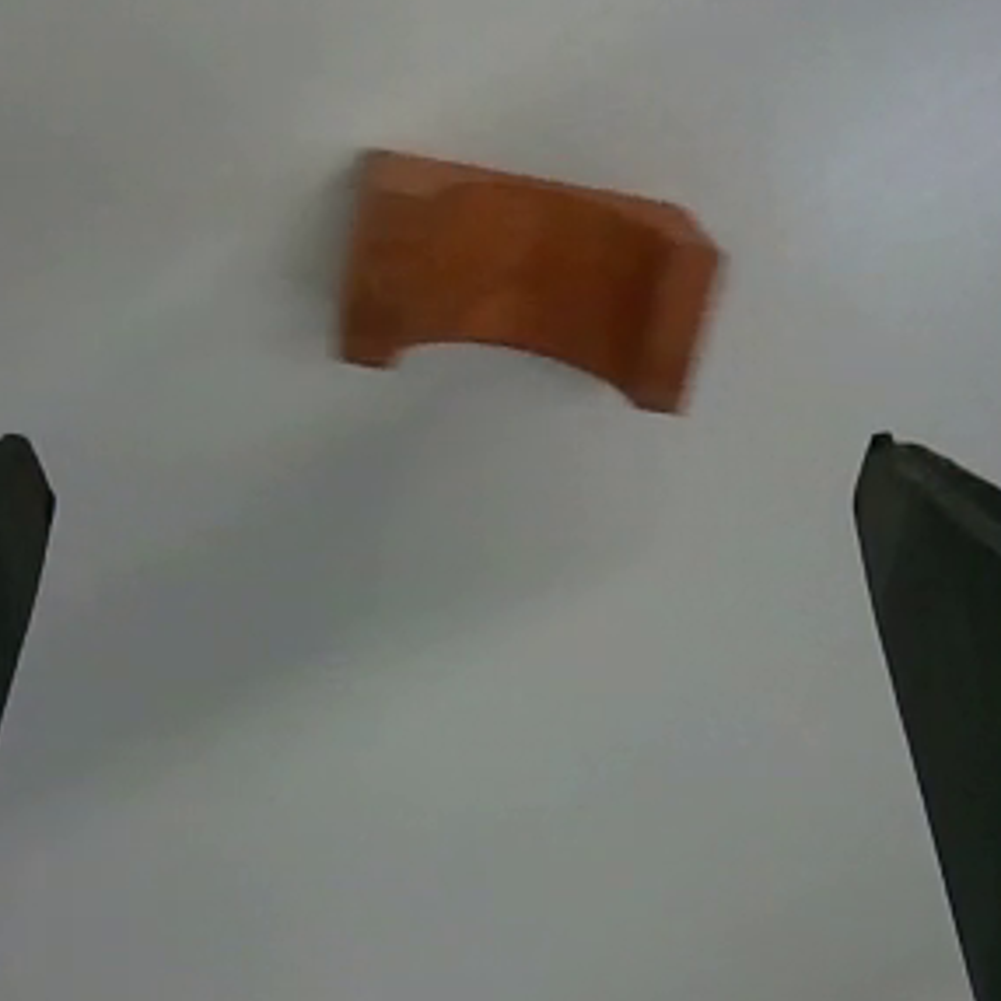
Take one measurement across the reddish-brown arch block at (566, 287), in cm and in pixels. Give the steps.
True size ≈ 5.9 cm
Edges: (351, 254), (707, 310)
Size in pixels = √((707 - 351)² + (310 - 254)²) = 360 px
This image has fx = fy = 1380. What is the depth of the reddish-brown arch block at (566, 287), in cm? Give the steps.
Depth = focal length · true size / size in pixels = 1380 · 5.9 / 360 = 22.6 cm
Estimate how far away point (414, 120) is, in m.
0.238
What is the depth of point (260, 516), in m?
0.260
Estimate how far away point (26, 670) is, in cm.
26.4
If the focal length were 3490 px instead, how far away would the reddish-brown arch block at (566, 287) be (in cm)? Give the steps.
Depth = focal length · true size / size in pixels = 3490 · 5.9 / 360 = 57.2 cm
